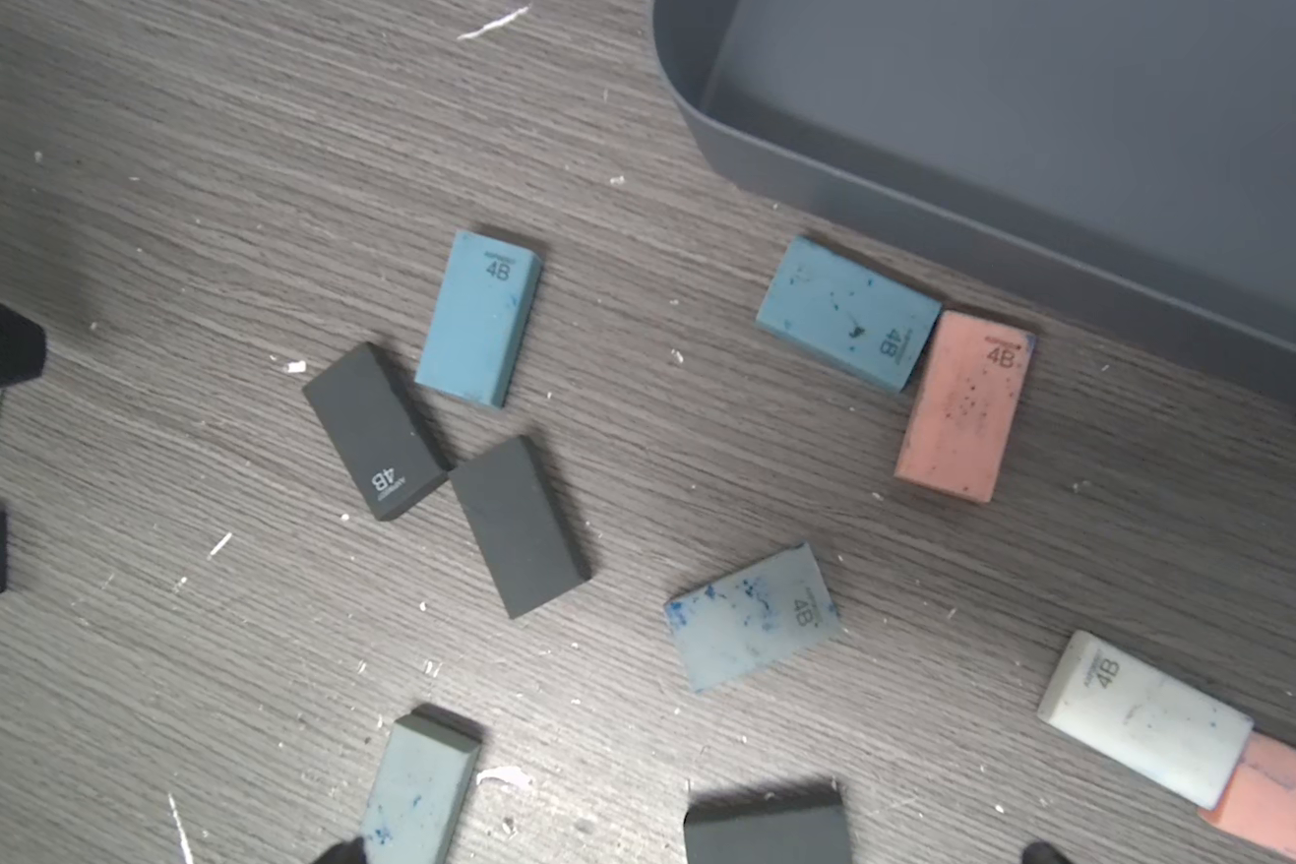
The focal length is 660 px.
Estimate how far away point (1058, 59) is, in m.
0.183
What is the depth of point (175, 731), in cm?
21.1
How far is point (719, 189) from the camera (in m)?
0.196
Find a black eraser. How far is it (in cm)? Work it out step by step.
Position in the image: (769, 853)
Opposite edges: (685, 858), (852, 838)
Size in pixels = √((852 - 685)² + (858 - 838)²) = 168 px
Physical size ≈ 4.5 cm
Distance from the camera = focal length · physical size / size in pixels = 660 · 4.5 / 168 = 17.7 cm
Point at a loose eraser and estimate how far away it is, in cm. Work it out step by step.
Position in the image: (475, 322)
Opposite edges: (458, 398), (503, 240)
Size in pixels = √((503 - 458)² + (398 - 240)²) = 164 px
Physical size ≈ 4.5 cm
Distance from the camera = focal length · physical size / size in pixels = 660 · 4.5 / 164 = 18.1 cm
